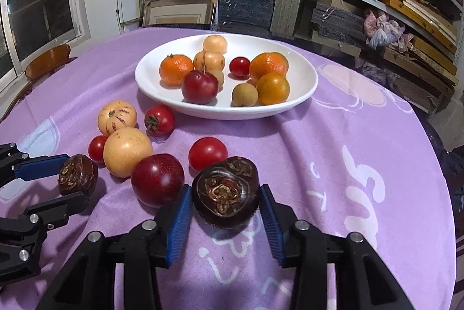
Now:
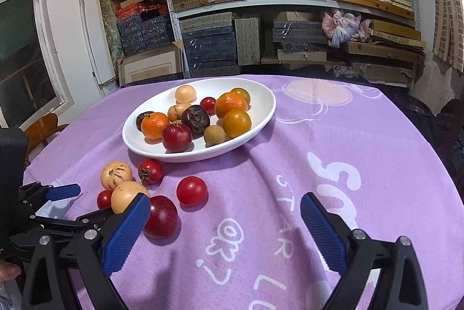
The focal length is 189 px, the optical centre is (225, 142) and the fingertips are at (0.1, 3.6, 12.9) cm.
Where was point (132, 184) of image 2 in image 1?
[134, 131]
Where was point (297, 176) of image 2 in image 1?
[328, 168]
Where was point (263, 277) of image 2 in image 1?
[273, 280]
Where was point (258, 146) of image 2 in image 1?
[291, 122]
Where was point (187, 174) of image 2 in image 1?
[204, 133]
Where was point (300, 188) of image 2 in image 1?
[329, 183]
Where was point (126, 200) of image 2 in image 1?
[122, 151]
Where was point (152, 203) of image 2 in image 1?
[155, 163]
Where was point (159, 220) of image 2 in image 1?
[160, 186]
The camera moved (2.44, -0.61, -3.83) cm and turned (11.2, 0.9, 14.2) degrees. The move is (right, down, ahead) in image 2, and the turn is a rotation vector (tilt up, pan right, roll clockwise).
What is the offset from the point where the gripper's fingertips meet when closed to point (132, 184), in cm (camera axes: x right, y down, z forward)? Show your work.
Match in image 1: (134, 131)
Lens distortion: too large to triangulate
Depth ≈ 17.8 cm
Right of the camera ≈ -9.8 cm
Down from the camera ≈ 4.4 cm
Offset = (right, down, depth) - fingertips = (-9.8, 4.4, 17.8) - (0.1, 3.6, 12.9) = (-9.9, 0.8, 4.9) cm
Is that point where the fingertips would close? no
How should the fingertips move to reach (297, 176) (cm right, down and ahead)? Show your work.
Match in image 1: (328, 168)
Lens distortion: too large to triangulate
Depth ≈ 19.0 cm
Right of the camera ≈ 7.8 cm
Down from the camera ≈ 3.6 cm
Offset = (right, down, depth) - fingertips = (7.8, 3.6, 19.0) - (0.1, 3.6, 12.9) = (7.7, 0.0, 6.1) cm
Is that point where the fingertips would close? no
